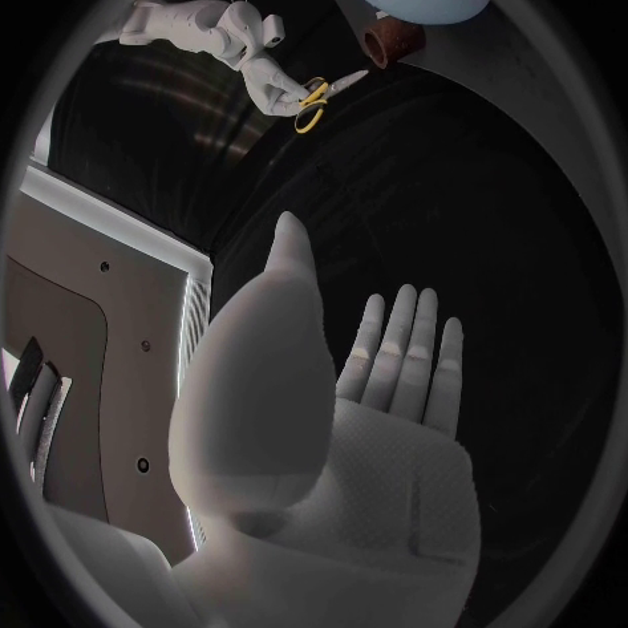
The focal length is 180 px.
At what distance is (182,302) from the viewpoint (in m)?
1.288

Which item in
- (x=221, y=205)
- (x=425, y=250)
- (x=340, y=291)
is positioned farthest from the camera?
(x=221, y=205)

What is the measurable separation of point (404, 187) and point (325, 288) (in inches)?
16.67

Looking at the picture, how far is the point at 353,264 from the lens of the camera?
2.063 ft

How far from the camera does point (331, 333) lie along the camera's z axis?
650mm

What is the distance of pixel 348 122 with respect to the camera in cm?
72.6

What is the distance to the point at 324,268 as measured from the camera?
0.710 metres

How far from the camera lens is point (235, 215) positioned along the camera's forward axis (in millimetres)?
1326

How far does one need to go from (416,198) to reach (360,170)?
0.280 meters

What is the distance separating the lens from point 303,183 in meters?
0.879

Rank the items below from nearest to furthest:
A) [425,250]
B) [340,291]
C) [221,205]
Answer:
[425,250]
[340,291]
[221,205]

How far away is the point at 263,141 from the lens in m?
0.962

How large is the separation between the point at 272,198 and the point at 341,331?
0.852 metres

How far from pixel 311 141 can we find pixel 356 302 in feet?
2.826

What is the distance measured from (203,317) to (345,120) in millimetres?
1586

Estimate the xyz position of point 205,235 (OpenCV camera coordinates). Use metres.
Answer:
(-1.016, -0.585, 1.439)

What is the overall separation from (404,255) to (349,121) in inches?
27.51

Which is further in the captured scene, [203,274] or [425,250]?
[203,274]

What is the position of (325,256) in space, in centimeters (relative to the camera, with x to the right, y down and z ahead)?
(4.8, -18.6, 71.5)

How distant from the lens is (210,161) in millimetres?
961

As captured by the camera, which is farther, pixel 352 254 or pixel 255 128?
pixel 255 128

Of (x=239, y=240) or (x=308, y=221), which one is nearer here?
(x=308, y=221)

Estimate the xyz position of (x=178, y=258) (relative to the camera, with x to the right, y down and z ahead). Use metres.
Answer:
(-1.225, -0.405, 1.328)
